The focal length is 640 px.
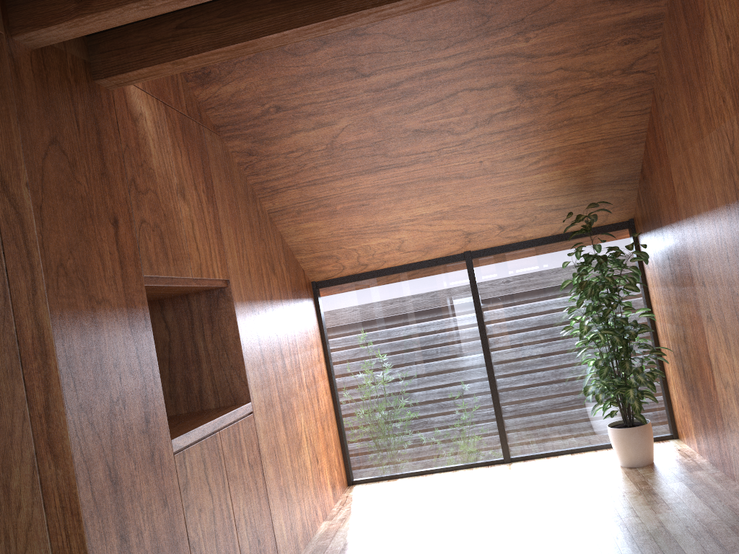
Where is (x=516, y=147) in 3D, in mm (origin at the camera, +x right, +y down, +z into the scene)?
(815, -796, 3824)

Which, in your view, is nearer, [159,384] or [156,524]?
[156,524]

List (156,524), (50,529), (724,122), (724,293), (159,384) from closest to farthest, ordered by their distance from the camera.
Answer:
1. (50,529)
2. (156,524)
3. (159,384)
4. (724,122)
5. (724,293)

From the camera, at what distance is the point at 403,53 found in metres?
3.21

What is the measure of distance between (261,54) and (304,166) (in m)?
0.82

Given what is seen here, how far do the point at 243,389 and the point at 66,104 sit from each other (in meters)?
1.64

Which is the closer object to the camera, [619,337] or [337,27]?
[337,27]

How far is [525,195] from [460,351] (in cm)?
125

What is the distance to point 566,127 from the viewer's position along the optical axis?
12.2ft

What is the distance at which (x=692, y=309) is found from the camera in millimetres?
3590

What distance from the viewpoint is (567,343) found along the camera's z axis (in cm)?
459

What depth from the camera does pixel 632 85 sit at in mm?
3490

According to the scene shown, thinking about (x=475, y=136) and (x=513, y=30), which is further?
(x=475, y=136)

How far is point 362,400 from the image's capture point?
15.8 ft

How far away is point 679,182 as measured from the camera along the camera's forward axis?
3.40 metres

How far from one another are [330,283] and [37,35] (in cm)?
305

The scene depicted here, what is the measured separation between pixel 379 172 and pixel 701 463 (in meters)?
2.61

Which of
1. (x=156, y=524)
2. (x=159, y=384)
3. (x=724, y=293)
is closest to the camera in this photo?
(x=156, y=524)

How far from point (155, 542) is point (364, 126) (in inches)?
92.6

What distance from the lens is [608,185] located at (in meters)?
4.18

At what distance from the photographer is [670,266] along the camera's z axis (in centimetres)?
384

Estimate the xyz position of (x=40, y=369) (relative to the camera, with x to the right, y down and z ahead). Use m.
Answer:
(-1.01, 0.27, 1.91)

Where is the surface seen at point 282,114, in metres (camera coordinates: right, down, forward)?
(-0.53, -0.90, 3.48)
